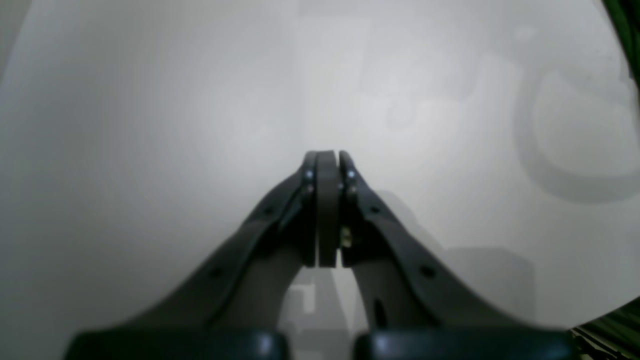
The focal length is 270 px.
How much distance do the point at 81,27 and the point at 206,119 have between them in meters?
0.126

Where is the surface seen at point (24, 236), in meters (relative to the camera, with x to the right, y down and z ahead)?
(-0.228, 0.041, 0.201)

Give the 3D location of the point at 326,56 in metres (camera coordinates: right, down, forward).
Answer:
(0.001, -0.084, 0.180)

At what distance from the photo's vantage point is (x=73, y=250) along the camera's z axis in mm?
195

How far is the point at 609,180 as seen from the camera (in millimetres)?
157

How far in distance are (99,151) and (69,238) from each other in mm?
68

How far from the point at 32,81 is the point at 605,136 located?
1.301 feet

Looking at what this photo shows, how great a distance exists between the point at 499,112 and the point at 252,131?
0.515ft

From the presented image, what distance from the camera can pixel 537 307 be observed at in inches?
6.28

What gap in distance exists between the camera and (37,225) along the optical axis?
0.654 feet

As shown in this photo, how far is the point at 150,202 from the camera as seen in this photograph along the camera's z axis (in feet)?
0.616

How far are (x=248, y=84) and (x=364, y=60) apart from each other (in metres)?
0.079

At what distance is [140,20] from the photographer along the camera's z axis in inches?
7.65

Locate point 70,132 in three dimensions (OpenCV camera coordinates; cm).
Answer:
(-18.8, -3.7, 19.8)

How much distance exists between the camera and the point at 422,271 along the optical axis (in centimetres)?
6.3

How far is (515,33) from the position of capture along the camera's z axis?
6.56 inches

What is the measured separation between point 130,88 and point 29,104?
0.089 m

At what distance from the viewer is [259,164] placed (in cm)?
18.1
